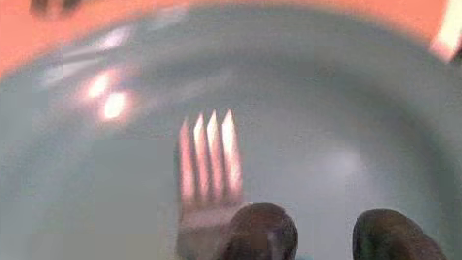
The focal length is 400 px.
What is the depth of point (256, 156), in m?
0.16
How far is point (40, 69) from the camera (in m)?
0.17
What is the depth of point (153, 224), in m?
0.15
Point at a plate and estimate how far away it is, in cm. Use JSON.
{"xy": [355, 122], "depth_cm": 16.0}
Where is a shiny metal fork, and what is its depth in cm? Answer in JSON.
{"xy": [209, 172], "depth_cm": 15.8}
